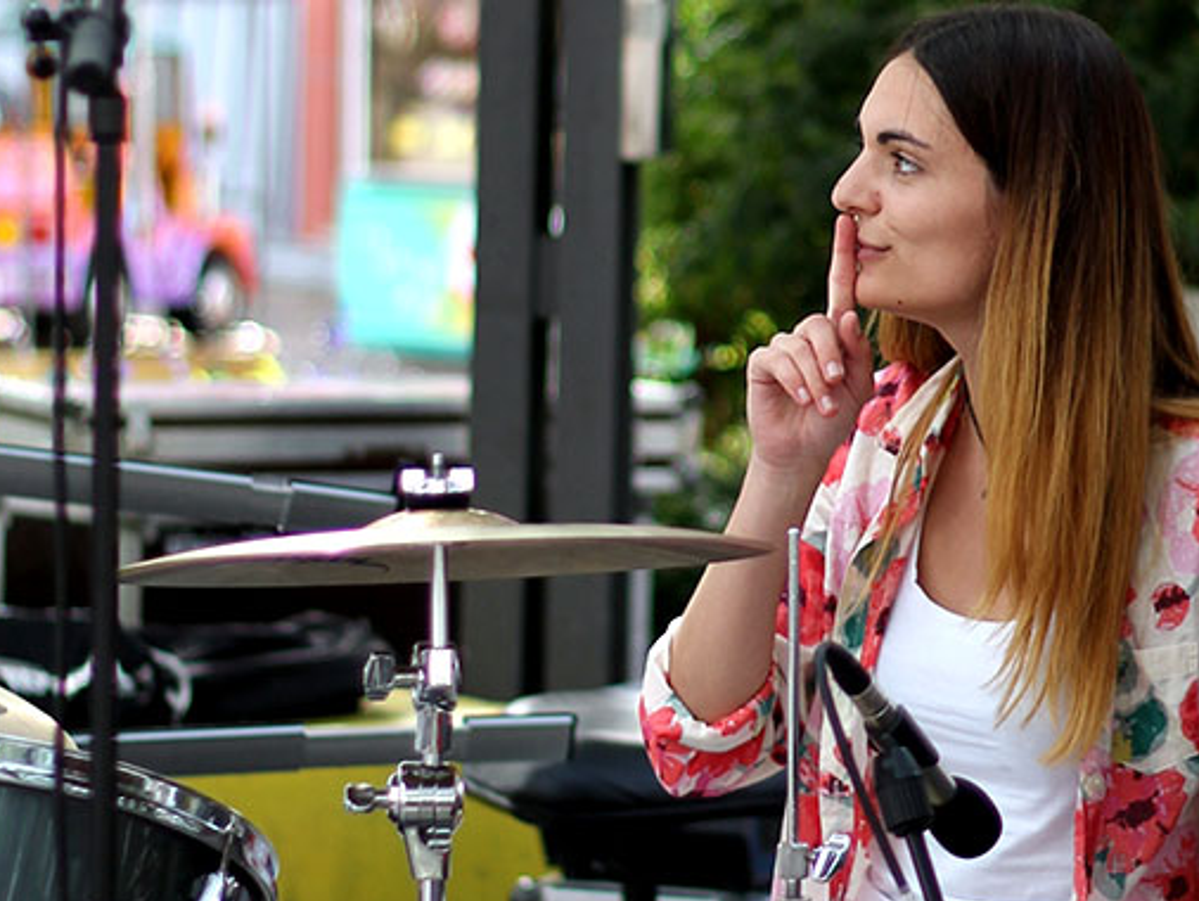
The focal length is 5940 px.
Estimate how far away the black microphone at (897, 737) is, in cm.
425.0
